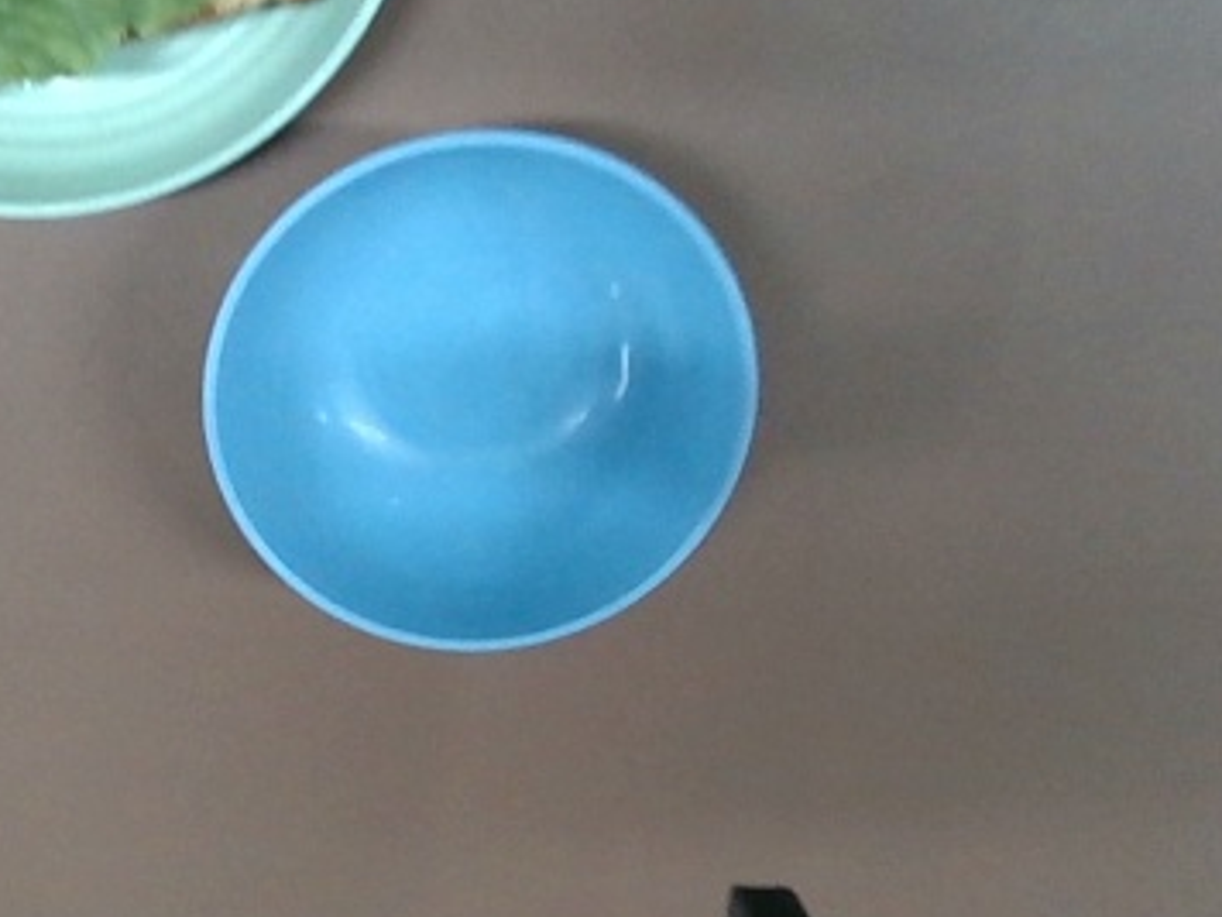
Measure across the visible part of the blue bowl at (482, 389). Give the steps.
True size ≈ 13.6 cm
Opposite edges: (204, 391), (760, 391)
Apparent size = 760 - 204 = 556 px
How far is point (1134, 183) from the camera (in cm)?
36.4
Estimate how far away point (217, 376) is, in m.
0.32
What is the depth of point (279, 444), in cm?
35.0
